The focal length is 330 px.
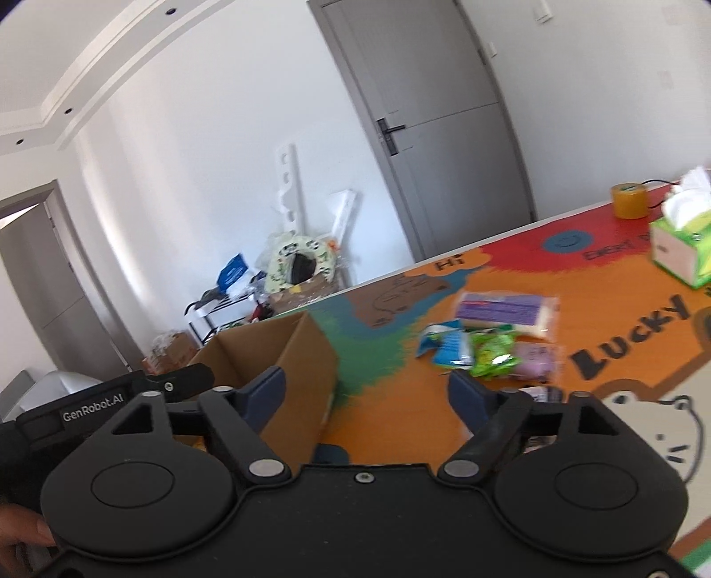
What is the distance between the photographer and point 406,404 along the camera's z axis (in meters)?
0.322

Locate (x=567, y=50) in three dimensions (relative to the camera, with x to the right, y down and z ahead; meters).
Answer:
(0.744, -0.894, 0.794)

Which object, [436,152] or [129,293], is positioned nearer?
[436,152]

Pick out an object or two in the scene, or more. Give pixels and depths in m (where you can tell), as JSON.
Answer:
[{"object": "green tissue box", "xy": [679, 248]}, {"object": "blue packet", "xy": [444, 347], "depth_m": 0.304}, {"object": "pink packet", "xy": [537, 360], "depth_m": 0.264}, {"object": "cardboard box", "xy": [307, 356], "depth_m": 0.329}, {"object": "purple packet", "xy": [506, 311], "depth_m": 0.343}, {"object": "green packet", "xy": [490, 356], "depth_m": 0.266}]

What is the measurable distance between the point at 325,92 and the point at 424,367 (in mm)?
1837

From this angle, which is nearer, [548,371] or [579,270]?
[548,371]

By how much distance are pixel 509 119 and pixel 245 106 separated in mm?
1598

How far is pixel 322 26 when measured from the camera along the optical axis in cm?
148.3

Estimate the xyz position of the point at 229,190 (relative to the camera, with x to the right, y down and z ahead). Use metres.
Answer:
(-0.861, -0.664, 1.932)

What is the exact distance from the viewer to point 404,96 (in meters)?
1.667

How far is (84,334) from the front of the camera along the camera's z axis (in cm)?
200.3

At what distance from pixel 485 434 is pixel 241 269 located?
2209mm

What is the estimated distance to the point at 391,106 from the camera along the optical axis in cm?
169.7

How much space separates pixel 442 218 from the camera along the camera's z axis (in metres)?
1.963

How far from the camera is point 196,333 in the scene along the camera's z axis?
2.193 m

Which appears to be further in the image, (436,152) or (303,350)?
(436,152)

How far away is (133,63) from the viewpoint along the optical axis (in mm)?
1441

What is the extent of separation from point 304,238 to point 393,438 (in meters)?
1.534
